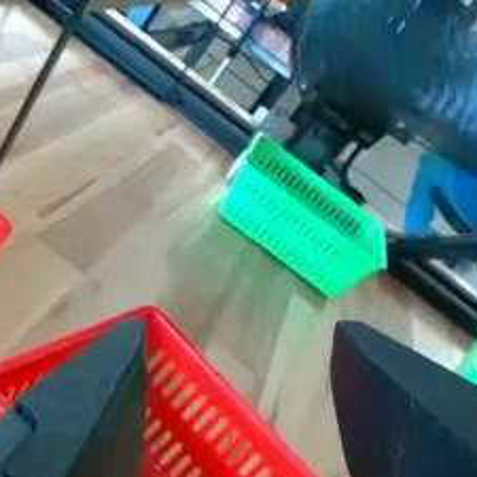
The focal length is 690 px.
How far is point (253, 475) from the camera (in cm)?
30.4
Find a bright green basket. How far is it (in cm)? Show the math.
Position in the image: (285, 206)
Edges: (234, 168), (371, 272)
Size in pixels = √((371 − 234)² + (272 − 168)²) = 172 px
Physical size ≈ 14.7 cm
Distance from the camera = focal length × physical size ÷ size in pixels = 690 × 14.7 ÷ 172 = 59.0 cm
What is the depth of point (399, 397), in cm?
8.1
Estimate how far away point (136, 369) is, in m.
0.087
